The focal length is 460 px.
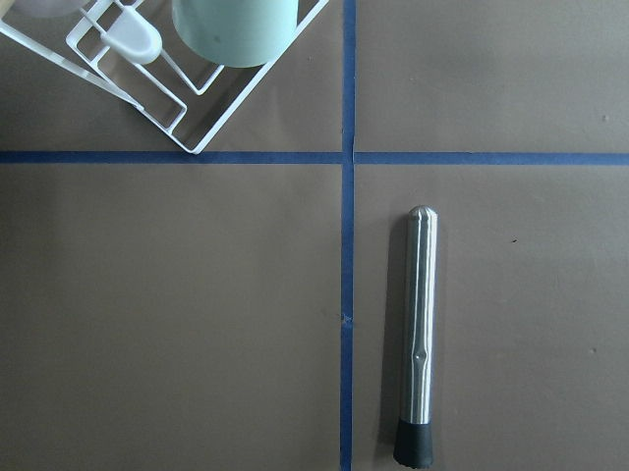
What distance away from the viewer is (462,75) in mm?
359

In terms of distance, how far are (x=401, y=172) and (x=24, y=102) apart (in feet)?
0.995

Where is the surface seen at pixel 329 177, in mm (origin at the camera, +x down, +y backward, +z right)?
(-49, -365, 12)

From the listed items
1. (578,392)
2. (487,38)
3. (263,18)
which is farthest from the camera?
(578,392)

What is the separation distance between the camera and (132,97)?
0.351m

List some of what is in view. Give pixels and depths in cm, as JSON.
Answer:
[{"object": "steel muddler", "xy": [420, 328], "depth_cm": 36.7}]

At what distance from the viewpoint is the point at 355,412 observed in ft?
1.250

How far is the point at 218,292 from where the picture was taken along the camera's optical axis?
372 mm

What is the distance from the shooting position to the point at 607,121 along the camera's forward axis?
0.363 m

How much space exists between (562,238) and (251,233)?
252 mm

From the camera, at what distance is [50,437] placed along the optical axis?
37.9 cm

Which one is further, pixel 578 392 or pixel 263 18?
pixel 578 392

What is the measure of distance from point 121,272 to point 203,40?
0.662 ft

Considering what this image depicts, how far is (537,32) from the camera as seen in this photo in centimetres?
35.7

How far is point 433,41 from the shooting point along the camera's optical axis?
35.7cm

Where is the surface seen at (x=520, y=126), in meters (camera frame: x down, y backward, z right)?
(-0.089, -0.363, 0.163)

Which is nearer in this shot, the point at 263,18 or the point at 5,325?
the point at 263,18

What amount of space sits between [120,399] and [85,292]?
93mm
